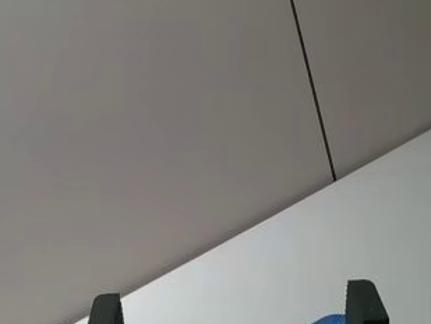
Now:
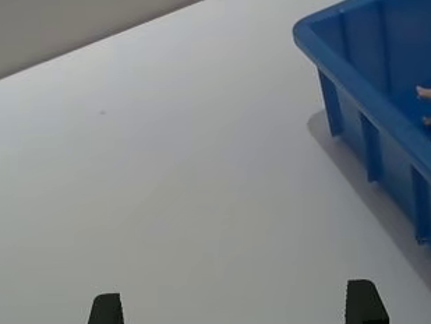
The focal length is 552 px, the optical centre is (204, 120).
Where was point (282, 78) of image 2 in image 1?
out of view
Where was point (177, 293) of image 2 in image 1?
out of view
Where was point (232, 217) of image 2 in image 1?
out of view
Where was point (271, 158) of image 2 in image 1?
out of view
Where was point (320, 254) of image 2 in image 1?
out of view
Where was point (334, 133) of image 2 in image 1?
out of view
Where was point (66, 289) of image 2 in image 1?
out of view
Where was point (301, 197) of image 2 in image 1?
out of view
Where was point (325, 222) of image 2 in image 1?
out of view
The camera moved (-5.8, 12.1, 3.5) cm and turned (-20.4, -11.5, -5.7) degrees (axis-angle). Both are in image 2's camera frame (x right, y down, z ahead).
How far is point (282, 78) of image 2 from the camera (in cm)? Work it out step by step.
Same point in image 1: out of view, so can't triangulate
Depth by eye: about 39.8 cm
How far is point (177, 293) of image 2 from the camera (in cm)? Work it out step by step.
Same point in image 1: out of view, so can't triangulate
Depth by eye: about 27.2 cm
